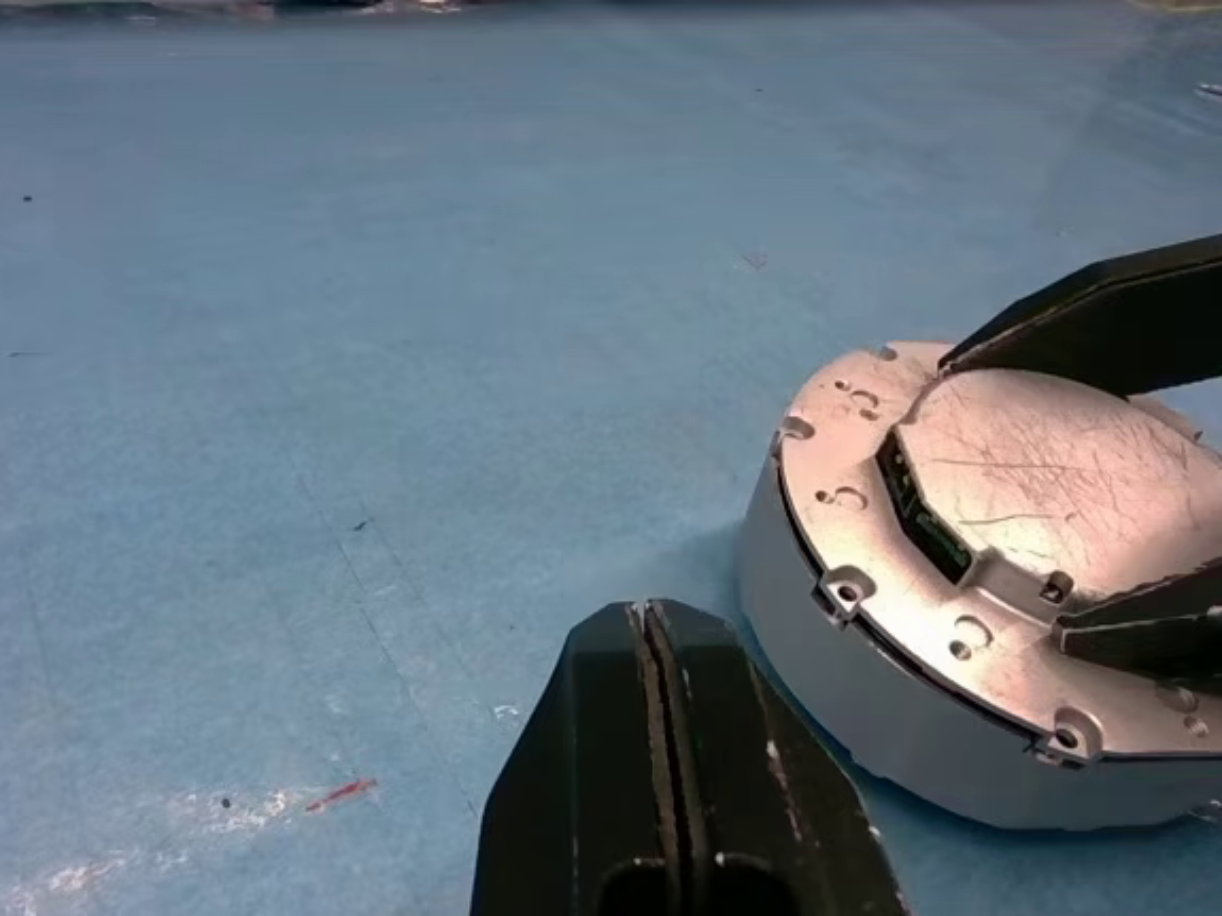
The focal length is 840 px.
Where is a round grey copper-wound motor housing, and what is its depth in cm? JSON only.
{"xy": [934, 511], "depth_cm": 12.8}
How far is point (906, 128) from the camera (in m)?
0.423
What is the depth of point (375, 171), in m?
0.307
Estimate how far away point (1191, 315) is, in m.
0.152
